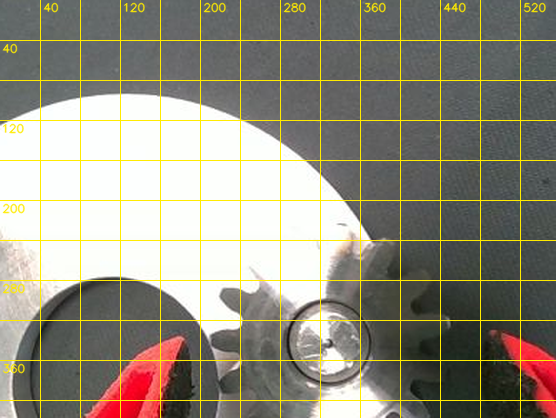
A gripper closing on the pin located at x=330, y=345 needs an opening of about 1.4 cm.
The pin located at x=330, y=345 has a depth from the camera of 9.3 cm.
